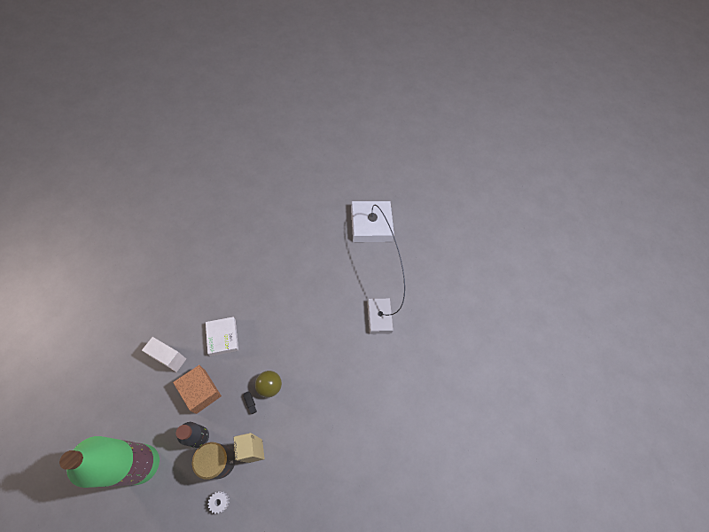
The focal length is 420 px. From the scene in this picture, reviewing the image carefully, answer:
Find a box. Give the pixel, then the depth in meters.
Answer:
(248,448), 0.853 meters

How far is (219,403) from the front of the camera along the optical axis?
106.3cm

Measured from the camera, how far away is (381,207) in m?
1.32

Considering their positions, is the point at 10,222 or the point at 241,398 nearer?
the point at 241,398

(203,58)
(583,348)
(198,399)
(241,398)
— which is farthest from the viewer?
(203,58)

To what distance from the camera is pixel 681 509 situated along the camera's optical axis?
3.363ft

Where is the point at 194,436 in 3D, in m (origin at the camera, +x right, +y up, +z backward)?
(-0.359, -0.383, -0.933)

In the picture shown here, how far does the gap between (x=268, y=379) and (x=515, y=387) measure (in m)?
0.66

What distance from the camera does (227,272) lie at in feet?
4.03

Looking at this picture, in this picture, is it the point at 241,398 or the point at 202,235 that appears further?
the point at 202,235

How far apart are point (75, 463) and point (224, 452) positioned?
290mm

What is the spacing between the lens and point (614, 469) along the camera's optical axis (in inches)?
41.57

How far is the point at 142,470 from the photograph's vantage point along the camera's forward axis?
0.91m

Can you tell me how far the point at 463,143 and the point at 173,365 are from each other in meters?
1.21

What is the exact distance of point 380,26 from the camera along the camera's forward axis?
1.80 metres

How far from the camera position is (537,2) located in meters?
1.96

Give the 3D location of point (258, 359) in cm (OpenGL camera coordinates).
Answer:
(-25.9, -25.2, -112.0)

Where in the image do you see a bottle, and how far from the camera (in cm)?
[192,434], 92.7 cm

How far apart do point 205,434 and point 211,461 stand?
100 mm
